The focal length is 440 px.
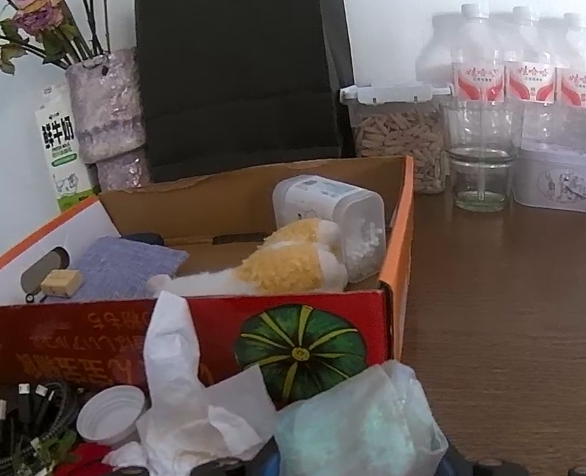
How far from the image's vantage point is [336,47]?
1.554ft

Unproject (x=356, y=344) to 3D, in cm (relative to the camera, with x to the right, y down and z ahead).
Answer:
(2.5, 4.3, 17.2)

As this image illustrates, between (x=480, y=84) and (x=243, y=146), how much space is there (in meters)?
0.28

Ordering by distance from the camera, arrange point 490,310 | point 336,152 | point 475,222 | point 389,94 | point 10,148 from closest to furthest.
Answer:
1. point 490,310
2. point 475,222
3. point 389,94
4. point 336,152
5. point 10,148

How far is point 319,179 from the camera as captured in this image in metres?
0.34

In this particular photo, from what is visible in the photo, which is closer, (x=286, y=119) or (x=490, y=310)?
(x=490, y=310)

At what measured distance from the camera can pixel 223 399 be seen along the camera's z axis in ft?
0.57

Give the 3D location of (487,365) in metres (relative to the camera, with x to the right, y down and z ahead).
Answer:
(0.103, 0.066, 0.212)

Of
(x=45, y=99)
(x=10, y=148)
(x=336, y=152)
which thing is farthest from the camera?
(x=10, y=148)

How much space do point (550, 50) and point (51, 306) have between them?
1.816 ft

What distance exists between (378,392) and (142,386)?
152mm

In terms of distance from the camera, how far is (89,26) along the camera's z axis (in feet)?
1.63

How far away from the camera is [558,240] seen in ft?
1.11

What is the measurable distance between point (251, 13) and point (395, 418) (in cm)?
47.4

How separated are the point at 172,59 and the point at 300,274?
41.4cm

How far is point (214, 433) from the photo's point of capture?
0.16m

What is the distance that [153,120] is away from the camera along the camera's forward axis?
1.799 feet

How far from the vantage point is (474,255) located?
332 millimetres

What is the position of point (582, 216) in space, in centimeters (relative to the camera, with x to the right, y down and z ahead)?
(29.2, -3.7, 38.4)

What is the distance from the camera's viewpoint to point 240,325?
18.2cm

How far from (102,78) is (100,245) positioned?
28.5 centimetres

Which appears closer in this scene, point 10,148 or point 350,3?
point 350,3

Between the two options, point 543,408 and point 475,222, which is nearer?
point 543,408
